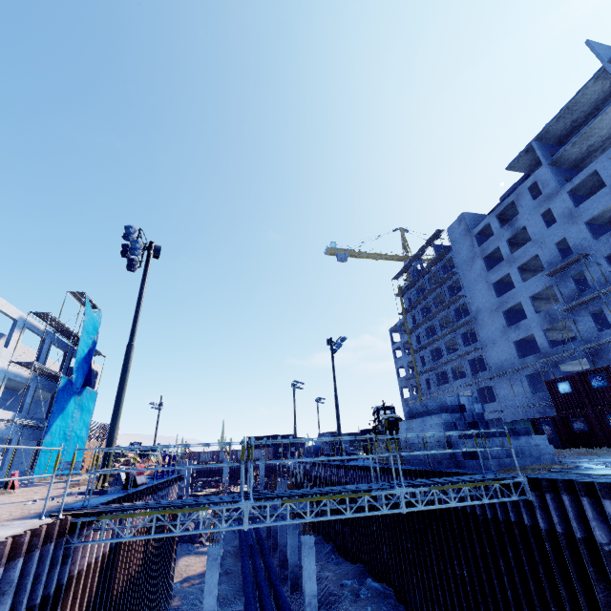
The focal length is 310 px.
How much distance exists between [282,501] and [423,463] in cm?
1026

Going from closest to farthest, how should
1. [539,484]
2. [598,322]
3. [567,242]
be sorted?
[539,484], [598,322], [567,242]

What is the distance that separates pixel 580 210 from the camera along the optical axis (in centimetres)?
3002

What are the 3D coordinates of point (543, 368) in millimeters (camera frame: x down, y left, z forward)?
(6735, -25657, 32906)

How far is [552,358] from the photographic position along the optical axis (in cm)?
3111

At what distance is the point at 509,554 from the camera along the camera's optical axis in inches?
369

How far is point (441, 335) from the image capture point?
47719mm

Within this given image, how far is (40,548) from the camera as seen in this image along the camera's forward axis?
5496 mm

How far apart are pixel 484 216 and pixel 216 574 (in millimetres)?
52237

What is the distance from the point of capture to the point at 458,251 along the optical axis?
153 ft

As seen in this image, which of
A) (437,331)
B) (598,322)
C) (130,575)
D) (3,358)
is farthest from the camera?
(437,331)

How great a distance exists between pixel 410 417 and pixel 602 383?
48.1 ft

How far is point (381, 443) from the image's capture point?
67.3 feet

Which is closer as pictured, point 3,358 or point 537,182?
point 3,358

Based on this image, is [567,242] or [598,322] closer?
[598,322]

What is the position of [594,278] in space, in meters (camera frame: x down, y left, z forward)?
(-2.55, -27.03, 28.59)

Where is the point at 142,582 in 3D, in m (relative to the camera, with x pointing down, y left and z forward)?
(11.24, 6.60, 12.38)

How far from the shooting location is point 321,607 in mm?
16516

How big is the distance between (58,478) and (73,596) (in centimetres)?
2250

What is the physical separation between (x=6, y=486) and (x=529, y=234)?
159 ft

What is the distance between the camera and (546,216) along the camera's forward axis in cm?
3541

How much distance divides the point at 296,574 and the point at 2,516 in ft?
61.9

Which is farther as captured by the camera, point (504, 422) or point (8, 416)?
point (504, 422)
